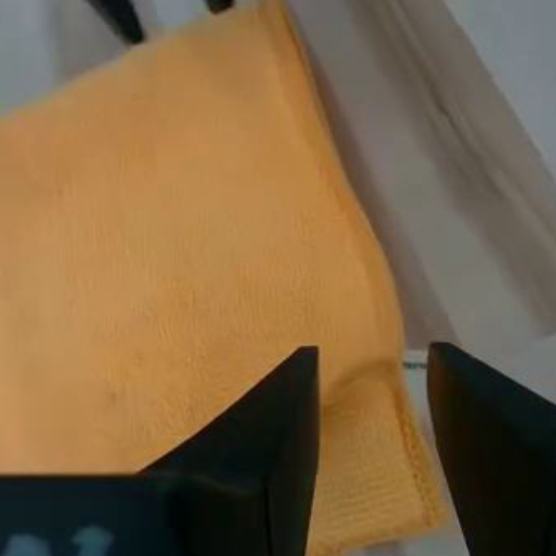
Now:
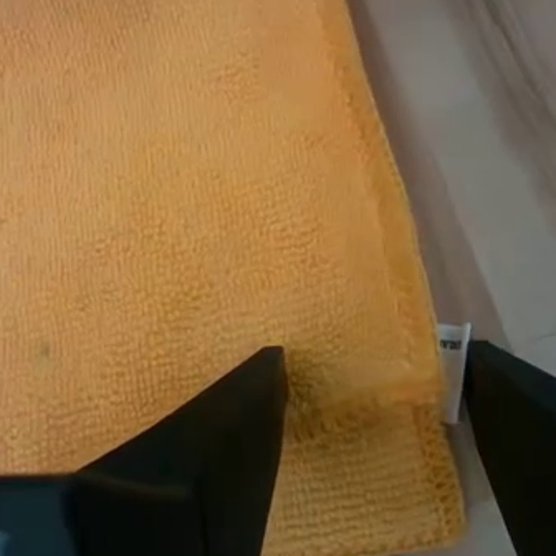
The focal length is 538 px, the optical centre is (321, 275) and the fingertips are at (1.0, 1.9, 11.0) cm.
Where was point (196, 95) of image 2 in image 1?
[211, 193]
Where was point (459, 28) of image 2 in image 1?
[414, 122]
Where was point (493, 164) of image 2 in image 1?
[449, 226]
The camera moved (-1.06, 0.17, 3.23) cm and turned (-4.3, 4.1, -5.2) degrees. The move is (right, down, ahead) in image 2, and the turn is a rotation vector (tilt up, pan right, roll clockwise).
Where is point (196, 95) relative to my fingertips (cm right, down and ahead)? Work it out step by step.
Match in image 1: (211, 193)
Lens distortion: small
With the camera's turn undone = (211, 193) rotated by (4.3, -4.1, 5.2) degrees = (178, 138)
Shift in y = 138 - 95 = 43 px
Pixels from centre = 138 - 275 = -137 px
Depth = (focal length · move down - pixels from centre · move ahead) / shift = (538 · 0.17 - (-137) · 3.23) / 43 = (91.46 - (-442.51)) / 43 = 533.97 / 43 = 12.4 cm
Right of the camera = (x - centre x) · depth / focal length = (196 - 321) · 12.4 / 538 = -2.9 cm
Down from the camera = (y - centre y) · depth / focal length = (95 - 275) · 12.4 / 538 = -4.1 cm
Offset = (right, down, depth) - fingertips = (-2.9, -4.1, 12.4) - (1.0, 1.9, 11.0) = (-3.9, -6.0, 1.4) cm
Between the fingers? no
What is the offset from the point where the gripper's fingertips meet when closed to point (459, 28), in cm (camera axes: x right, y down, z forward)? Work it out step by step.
Match in image 1: (414, 122)
Lens distortion: small
With the camera's turn undone = (414, 122) rotated by (4.3, -4.1, 5.2) degrees = (392, 87)
Shift in x = 392 - 459 = -67 px
Pixels from centre = 392 - 321 = 71 px
Depth = (focal length · move right - pixels from centre · move ahead) / shift = (538 · (-1.06) - 71 · 3.23) / (-67) = (-570.28 - 229.33) / (-67) = -799.61 / (-67) = 11.9 cm
Right of the camera = (x - centre x) · depth / focal length = (459 - 321) · 11.9 / 538 = 3.1 cm
Down from the camera = (y - centre y) · depth / focal length = (28 - 275) · 11.9 / 538 = -5.5 cm
Offset = (right, down, depth) - fingertips = (3.1, -5.5, 11.9) - (1.0, 1.9, 11.0) = (2.1, -7.4, 0.9) cm
Between the fingers? no
